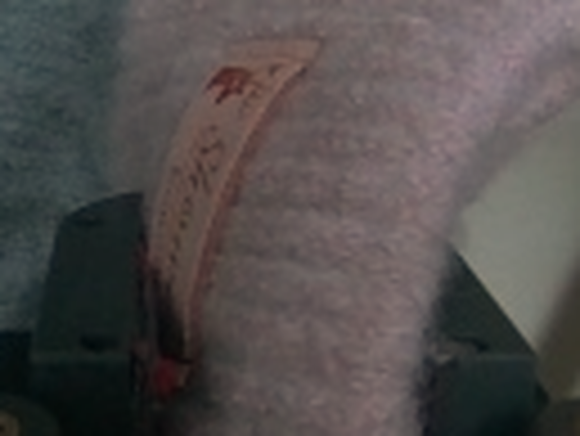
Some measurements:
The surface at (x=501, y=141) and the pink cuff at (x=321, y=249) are 22 millimeters apart.
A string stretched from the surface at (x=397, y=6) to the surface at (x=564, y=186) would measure 109 millimeters.
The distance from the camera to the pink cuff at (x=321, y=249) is 87 millimeters.
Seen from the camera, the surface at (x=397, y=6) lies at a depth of 98 millimeters.
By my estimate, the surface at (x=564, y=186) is 197 millimeters from the camera.
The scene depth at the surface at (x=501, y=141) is 96 millimeters.
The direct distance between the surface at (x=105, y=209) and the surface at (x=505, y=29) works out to 45 millimeters.
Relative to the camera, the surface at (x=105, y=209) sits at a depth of 106 millimeters.
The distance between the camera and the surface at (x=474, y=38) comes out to 94 millimeters.
